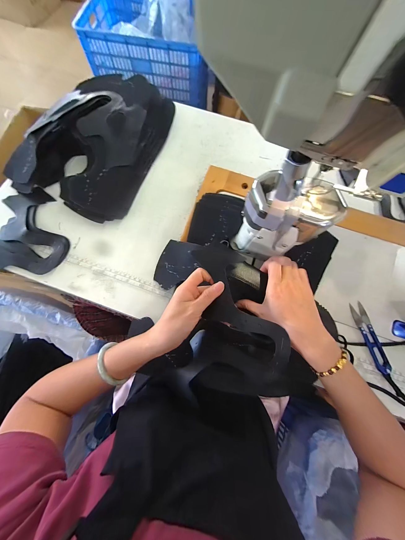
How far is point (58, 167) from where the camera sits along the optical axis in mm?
438

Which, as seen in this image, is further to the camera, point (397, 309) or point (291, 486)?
point (291, 486)

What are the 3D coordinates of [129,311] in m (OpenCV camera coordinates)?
(-0.131, 0.076, 0.358)

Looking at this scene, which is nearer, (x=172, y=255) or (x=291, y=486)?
(x=172, y=255)

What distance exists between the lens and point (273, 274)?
0.28m

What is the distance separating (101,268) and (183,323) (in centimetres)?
22.5

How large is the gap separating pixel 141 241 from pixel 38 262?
0.20 m

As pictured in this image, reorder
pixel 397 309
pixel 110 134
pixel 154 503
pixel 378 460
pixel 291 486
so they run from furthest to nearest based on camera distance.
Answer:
pixel 291 486 → pixel 110 134 → pixel 397 309 → pixel 378 460 → pixel 154 503

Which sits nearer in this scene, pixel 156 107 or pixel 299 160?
pixel 299 160

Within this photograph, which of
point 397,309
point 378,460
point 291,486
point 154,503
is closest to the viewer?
point 154,503

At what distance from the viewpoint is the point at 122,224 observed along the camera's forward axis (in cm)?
40.7

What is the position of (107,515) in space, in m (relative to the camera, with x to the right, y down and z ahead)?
(-0.070, 0.181, 0.146)

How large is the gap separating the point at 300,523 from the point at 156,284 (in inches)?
23.24

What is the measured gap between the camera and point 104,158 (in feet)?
1.25

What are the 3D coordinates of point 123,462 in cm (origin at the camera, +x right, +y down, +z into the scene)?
(-7.4, 18.0, 18.6)

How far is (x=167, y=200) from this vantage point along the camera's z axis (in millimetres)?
439

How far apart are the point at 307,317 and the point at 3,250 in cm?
53.5

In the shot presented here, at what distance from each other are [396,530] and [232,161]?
62.2 cm

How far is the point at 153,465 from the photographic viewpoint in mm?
188

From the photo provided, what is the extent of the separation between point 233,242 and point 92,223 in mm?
289

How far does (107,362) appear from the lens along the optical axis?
0.906 ft

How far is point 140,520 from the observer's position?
149 mm

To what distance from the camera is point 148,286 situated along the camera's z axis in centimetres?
37.4
